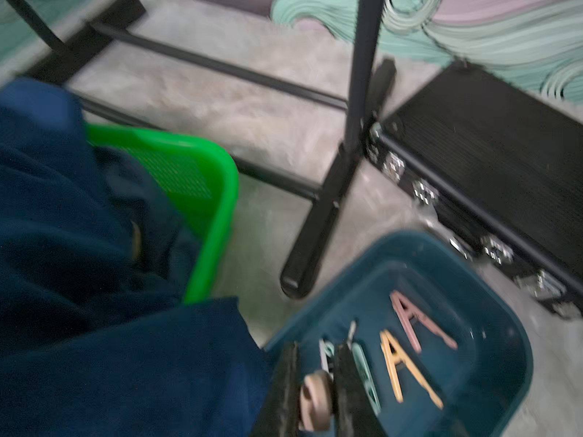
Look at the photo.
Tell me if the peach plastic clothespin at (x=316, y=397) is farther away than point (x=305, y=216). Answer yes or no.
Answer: No
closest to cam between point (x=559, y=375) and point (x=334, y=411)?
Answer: Point (x=334, y=411)
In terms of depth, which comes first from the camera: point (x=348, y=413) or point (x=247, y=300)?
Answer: Point (x=348, y=413)
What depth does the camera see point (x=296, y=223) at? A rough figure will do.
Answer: 35 centimeters
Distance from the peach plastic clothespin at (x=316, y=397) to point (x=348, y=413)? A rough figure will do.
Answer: 1 centimeter
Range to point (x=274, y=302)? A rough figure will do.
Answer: 31 centimeters
